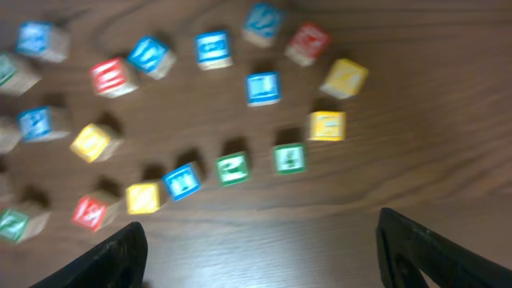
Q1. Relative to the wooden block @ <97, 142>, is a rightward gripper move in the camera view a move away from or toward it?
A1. away from

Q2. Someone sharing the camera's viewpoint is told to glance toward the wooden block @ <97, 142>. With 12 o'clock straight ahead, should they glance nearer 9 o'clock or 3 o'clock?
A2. 9 o'clock

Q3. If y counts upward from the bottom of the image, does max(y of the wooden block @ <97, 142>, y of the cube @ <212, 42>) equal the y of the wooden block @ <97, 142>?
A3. no

